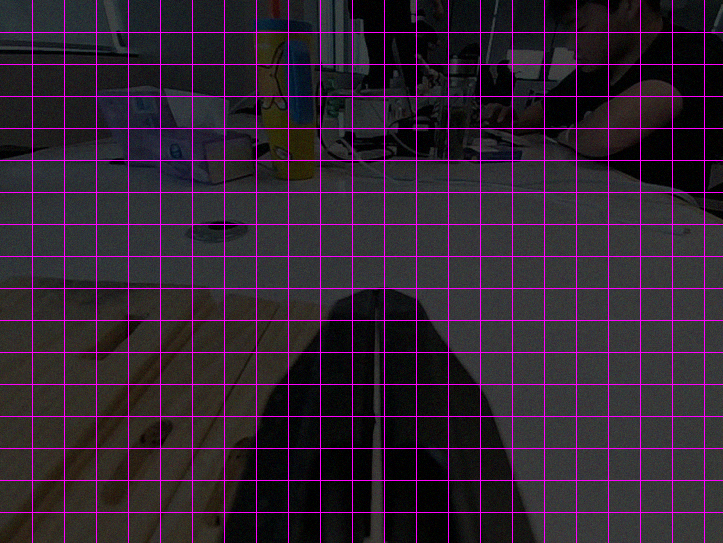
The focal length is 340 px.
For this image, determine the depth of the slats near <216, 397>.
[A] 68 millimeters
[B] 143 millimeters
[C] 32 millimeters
B
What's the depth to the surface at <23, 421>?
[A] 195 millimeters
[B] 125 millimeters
B
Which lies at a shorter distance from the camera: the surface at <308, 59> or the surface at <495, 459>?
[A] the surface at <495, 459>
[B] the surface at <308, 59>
A
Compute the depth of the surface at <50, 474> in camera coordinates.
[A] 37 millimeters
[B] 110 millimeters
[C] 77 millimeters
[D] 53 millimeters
B
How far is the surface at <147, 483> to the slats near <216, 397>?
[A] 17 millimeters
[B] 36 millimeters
B
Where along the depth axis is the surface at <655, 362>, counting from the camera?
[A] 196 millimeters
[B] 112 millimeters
A
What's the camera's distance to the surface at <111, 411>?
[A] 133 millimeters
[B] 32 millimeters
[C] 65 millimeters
A
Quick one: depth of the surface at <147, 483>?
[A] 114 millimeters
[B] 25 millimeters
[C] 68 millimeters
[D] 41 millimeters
A
